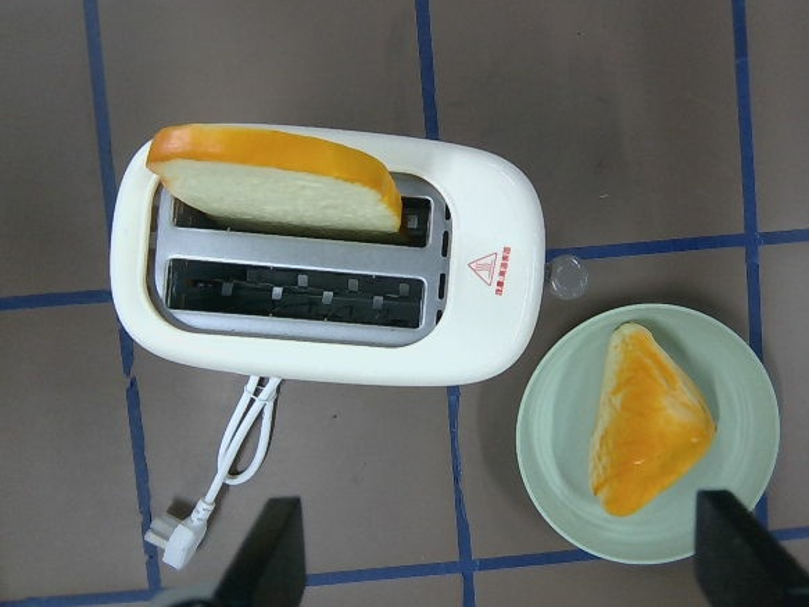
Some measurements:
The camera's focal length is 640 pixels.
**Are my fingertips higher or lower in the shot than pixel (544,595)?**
Higher.

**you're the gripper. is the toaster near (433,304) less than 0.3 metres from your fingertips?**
Yes.

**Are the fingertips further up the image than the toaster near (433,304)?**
No.

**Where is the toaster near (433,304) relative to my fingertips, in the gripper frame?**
Left: 0.020 metres, up: 0.027 metres and forward: 0.173 metres.

